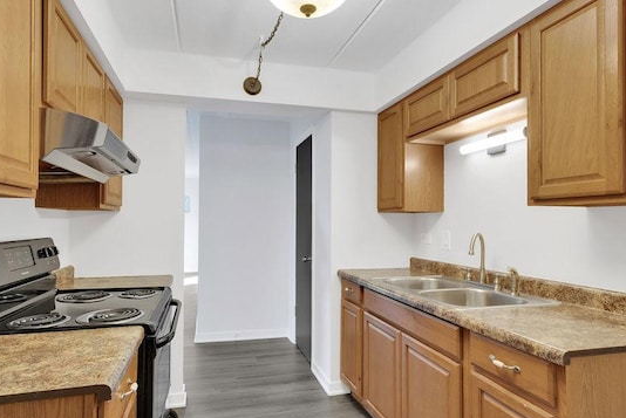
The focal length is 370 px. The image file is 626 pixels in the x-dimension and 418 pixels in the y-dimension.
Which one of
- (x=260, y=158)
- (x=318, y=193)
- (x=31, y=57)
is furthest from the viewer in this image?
(x=260, y=158)

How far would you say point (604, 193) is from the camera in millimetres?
1390

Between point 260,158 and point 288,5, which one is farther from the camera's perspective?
point 260,158

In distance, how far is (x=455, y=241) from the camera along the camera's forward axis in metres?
2.61

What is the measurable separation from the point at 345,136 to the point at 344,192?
444 millimetres

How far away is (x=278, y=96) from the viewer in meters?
2.74

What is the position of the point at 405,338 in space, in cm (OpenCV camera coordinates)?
(48, 69, 200)

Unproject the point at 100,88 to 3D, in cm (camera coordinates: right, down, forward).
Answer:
(-119, -68, 202)

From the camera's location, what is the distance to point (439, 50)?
2.24 metres

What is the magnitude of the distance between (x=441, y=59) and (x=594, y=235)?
1205mm

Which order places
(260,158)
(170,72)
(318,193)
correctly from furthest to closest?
(260,158) > (318,193) > (170,72)

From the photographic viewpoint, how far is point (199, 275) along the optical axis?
390cm

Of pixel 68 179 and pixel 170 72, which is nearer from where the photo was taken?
pixel 68 179

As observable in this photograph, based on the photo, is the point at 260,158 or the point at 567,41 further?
the point at 260,158

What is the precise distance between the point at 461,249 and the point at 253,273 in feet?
7.39

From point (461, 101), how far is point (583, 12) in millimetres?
689

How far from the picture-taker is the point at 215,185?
3.94m

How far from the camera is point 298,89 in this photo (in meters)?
2.79

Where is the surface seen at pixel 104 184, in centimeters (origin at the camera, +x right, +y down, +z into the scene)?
(-119, -14, 207)

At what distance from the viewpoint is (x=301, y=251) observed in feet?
12.0

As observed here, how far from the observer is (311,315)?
11.0 feet

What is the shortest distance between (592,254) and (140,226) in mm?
2603

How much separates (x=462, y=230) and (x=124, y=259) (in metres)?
2.32
